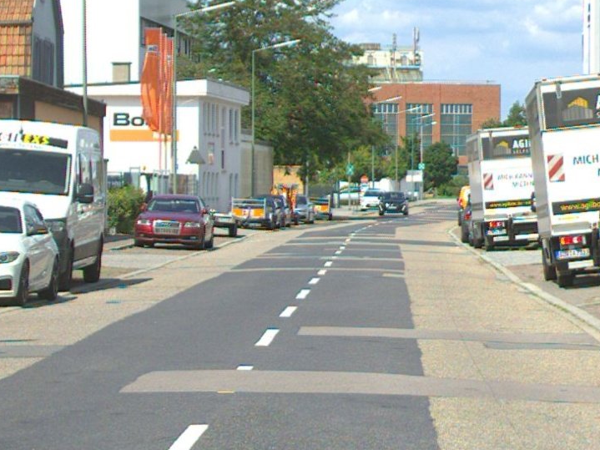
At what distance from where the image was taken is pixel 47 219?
1511 inches

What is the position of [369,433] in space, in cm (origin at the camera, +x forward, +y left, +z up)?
(1739, -42, -126)

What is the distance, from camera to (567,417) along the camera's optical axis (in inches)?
758

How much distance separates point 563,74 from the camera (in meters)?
44.3

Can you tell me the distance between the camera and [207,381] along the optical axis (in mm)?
21411

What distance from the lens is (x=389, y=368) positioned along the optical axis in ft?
76.1

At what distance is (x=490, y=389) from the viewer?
21043mm

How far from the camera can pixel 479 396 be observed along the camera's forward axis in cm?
2055

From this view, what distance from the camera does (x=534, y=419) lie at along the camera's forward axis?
61.5 ft

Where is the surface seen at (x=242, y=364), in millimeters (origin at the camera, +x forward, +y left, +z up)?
(23578, 475, -1141)

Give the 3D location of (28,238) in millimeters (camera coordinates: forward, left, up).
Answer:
(37104, 3496, -170)

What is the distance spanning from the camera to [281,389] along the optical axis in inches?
817
